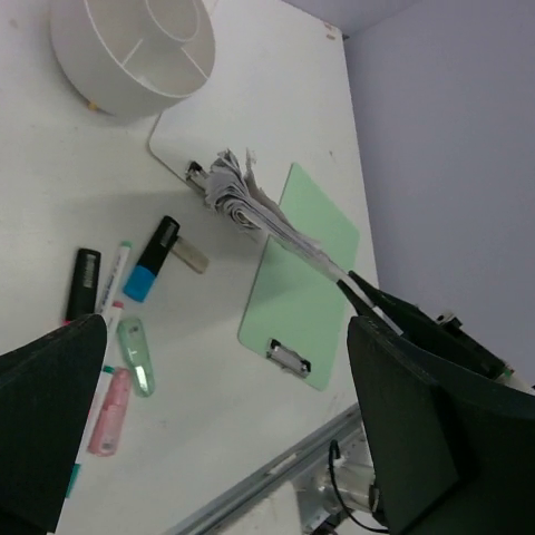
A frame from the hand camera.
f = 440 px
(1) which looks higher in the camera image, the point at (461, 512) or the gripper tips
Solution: In the camera image, the gripper tips appear higher than the point at (461, 512).
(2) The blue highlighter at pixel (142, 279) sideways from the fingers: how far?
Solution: From here, 10.1cm to the left.
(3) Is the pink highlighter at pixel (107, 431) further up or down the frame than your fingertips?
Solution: In the frame, the pink highlighter at pixel (107, 431) appears further down.
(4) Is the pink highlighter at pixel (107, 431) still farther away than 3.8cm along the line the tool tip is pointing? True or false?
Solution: true
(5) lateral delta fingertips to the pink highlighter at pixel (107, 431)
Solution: Approximately 12.6cm to the left.
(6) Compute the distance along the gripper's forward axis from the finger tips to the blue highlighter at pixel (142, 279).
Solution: 20.6cm ahead.
